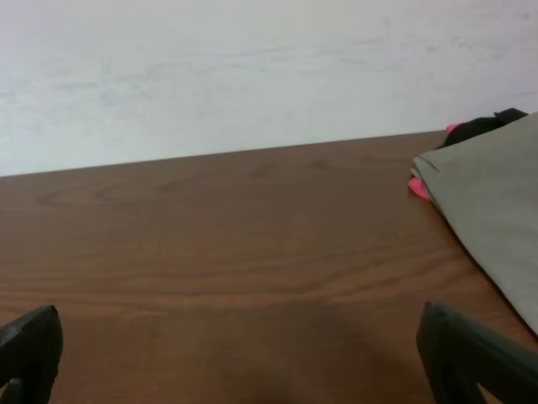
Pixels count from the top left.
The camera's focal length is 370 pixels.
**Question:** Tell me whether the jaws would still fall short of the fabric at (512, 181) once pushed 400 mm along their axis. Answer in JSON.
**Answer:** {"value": false}

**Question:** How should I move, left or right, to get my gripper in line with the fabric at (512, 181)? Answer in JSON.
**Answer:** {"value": "right"}

